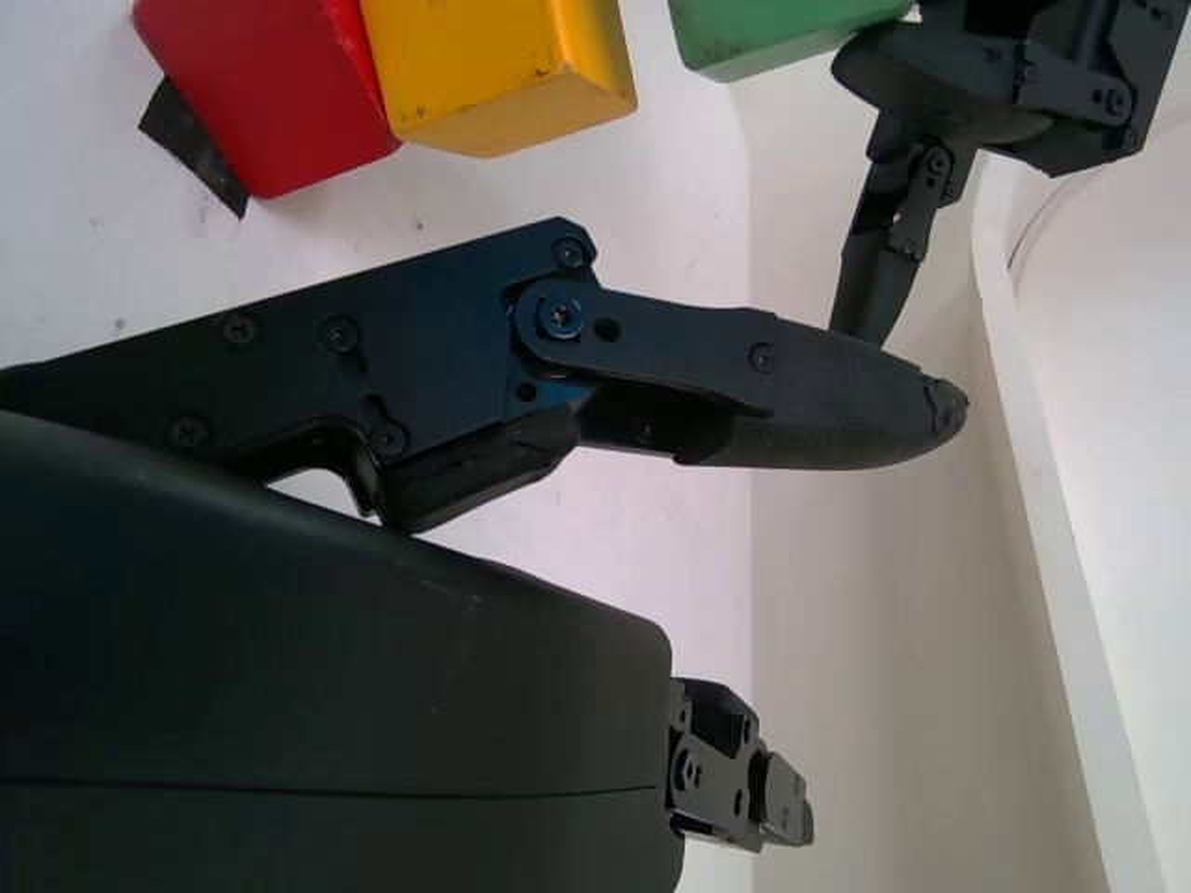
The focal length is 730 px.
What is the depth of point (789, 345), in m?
0.095
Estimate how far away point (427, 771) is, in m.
0.066
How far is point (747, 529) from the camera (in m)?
0.618
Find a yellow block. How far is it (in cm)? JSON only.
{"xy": [486, 79], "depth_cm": 15.2}
